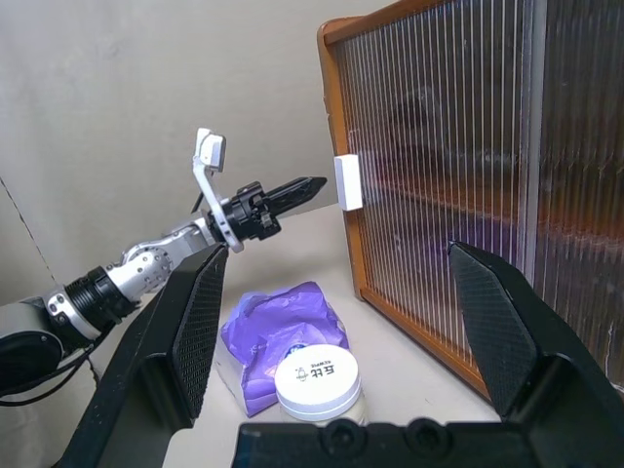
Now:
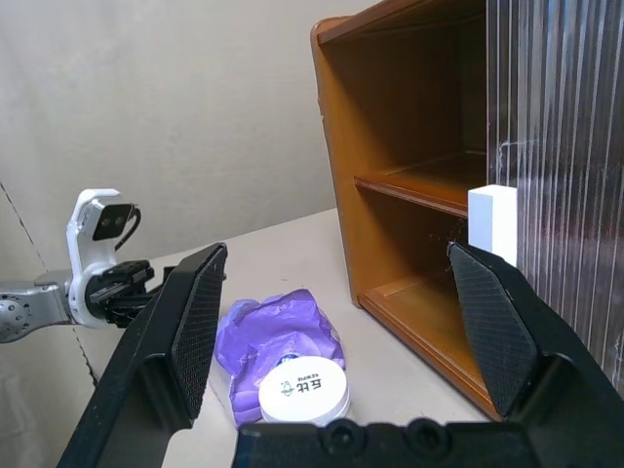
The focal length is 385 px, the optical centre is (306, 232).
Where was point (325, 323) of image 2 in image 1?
[331, 314]
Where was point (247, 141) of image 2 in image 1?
[246, 138]
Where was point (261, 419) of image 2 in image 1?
[275, 405]
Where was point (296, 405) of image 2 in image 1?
[310, 389]
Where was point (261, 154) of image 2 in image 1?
[261, 150]
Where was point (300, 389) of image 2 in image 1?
[314, 375]
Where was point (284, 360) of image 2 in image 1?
[293, 350]
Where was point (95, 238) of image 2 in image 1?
moved
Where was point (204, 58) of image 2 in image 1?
[204, 54]
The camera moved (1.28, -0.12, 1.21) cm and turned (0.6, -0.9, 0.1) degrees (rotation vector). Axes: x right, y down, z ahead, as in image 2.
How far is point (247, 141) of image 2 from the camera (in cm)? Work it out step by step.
Match in image 1: (246, 138)
Lens distortion: small
With the camera's turn undone = (246, 138) rotated by (-0.6, 0.9, -0.1) degrees = (252, 143)
Disparity in x = 252 − 247 = 5 px, too small to triangulate
Estimated depth ≈ 91.3 cm
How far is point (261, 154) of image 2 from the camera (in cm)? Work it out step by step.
Match in image 1: (261, 150)
Lens distortion: small
With the camera's turn undone = (261, 150) rotated by (-0.6, 0.9, -0.1) degrees = (267, 154)
Disparity in x = 267 − 261 = 6 px, too small to triangulate
Estimated depth ≈ 93.0 cm
